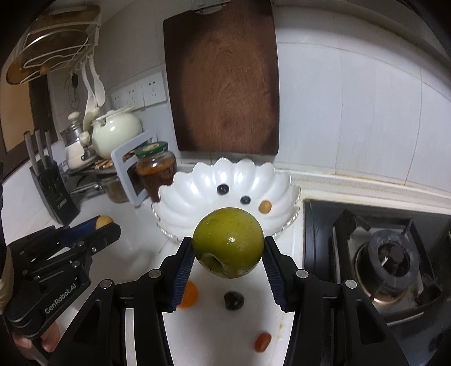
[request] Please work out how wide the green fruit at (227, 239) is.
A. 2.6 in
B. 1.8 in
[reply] B.
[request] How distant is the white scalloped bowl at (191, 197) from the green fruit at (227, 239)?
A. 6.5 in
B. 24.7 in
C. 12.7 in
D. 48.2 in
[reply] C.
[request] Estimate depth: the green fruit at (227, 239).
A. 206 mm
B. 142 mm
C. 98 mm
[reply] C.
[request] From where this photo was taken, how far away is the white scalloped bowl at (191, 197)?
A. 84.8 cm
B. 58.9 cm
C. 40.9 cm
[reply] C.
